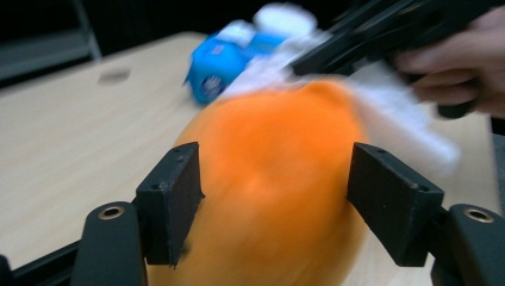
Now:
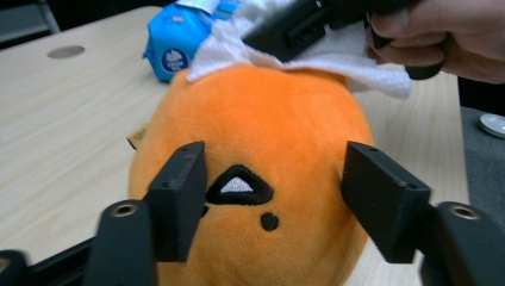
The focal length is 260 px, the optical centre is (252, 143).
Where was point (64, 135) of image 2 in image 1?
[112, 152]
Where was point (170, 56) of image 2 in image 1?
[209, 84]
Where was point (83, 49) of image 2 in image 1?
[127, 74]
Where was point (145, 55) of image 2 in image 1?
[186, 81]
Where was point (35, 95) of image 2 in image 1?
[86, 115]
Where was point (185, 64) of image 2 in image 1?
[221, 91]
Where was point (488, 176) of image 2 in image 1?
out of view
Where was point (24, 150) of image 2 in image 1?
[78, 164]
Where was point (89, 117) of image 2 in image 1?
[134, 136]
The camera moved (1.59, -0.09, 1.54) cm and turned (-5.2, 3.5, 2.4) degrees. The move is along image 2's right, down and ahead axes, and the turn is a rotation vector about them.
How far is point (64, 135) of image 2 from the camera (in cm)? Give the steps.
Same point in image 1: (112, 152)
Lens distortion: small
With the camera's turn undone = (112, 152) rotated by (5.2, -3.5, -2.4) degrees = (91, 135)
Disparity in x = 91 - 64 = 27 px
Pixels from centre = 91 - 252 = -161 px
Depth = (focal length · move right - pixels from centre · move ahead) / disparity = (260 · 1.59 - (-161) · 1.54) / 27 = (413.4 - (-247.94)) / 27 = 661.34 / 27 = 24.5 cm
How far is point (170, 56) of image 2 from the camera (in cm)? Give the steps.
Same point in image 1: (209, 84)
Lens distortion: small
With the camera's turn undone = (209, 84) rotated by (5.2, -3.5, -2.4) degrees = (188, 60)
Disparity in x = 188 - 170 = 18 px
Pixels from centre = 188 - 252 = -64 px
Depth = (focal length · move right - pixels from centre · move ahead) / disparity = (260 · 1.59 - (-64) · 1.54) / 18 = (413.4 - (-98.56)) / 18 = 511.96 / 18 = 28.4 cm
